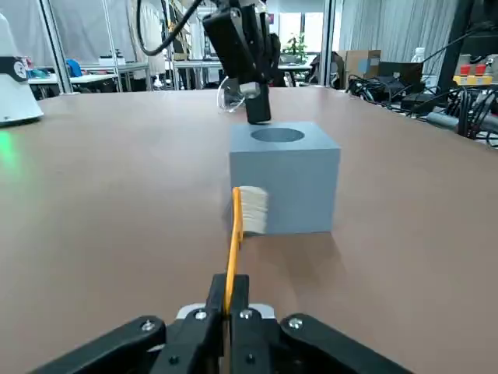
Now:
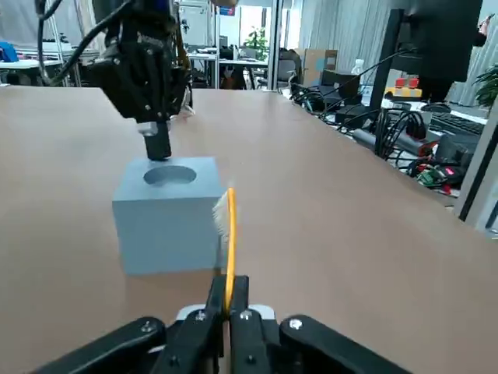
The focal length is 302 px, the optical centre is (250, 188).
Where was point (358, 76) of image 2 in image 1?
[421, 64]
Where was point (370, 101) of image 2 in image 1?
[437, 88]
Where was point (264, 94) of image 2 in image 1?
[318, 90]
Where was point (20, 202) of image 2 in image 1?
[114, 179]
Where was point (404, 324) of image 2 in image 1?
out of view
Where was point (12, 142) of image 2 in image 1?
[94, 134]
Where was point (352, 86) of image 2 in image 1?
[413, 74]
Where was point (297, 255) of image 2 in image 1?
[410, 223]
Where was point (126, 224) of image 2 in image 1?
[242, 179]
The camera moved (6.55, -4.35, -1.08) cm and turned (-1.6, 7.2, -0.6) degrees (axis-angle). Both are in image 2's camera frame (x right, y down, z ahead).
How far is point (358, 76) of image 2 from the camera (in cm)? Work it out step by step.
Same point in image 1: (421, 64)
Lens distortion: small
Without the rotation = (421, 64) rotated by (1.6, -7.2, 0.6) degrees = (377, 63)
Shift in x = 377 - 358 = 19 px
Pixels from centre = 377 - 250 = 127 px
Depth = (focal length × move right - pixels from centre × move ahead) / shift = (302 × 6.55 - 127 × (-1.08)) / 19 = (1978.1 - (-137.16)) / 19 = 2115.26 / 19 = 111.3 cm
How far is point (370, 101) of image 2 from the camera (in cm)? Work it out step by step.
Same point in image 1: (437, 88)
Lens distortion: small
Without the rotation = (437, 88) rotated by (1.6, -7.2, 0.6) degrees = (390, 87)
Shift in x = 390 - 370 = 20 px
Pixels from centre = 390 - 250 = 140 px
Depth = (focal length × move right - pixels from centre × move ahead) / shift = (302 × 6.55 - 140 × (-1.08)) / 20 = (1978.1 - (-151.2)) / 20 = 2129.3 / 20 = 106.5 cm
